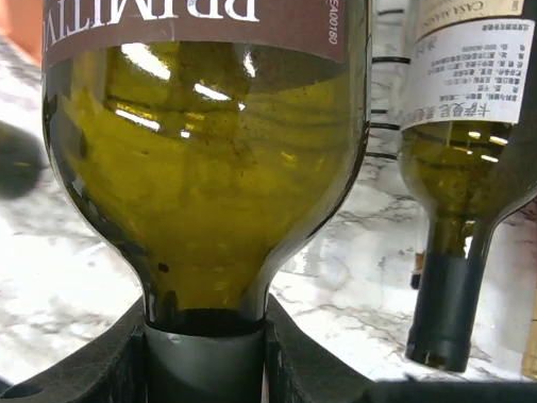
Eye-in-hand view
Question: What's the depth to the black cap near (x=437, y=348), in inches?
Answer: Estimated at 8.8 inches.

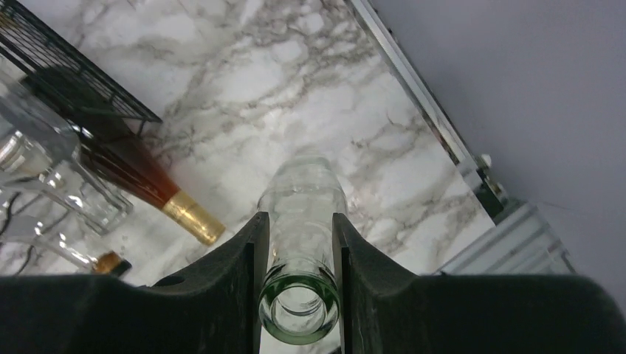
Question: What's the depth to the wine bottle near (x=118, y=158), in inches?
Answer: Estimated at 12.0 inches.

